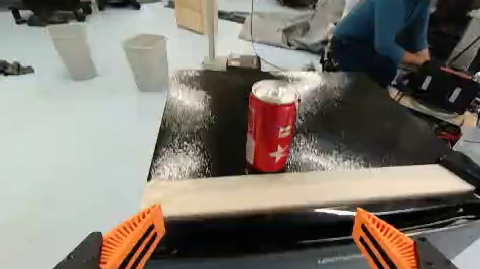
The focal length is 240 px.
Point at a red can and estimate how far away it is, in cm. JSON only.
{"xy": [273, 104], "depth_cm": 25.7}
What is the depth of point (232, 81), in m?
0.551
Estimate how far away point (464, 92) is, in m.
1.302
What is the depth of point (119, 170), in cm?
137.3
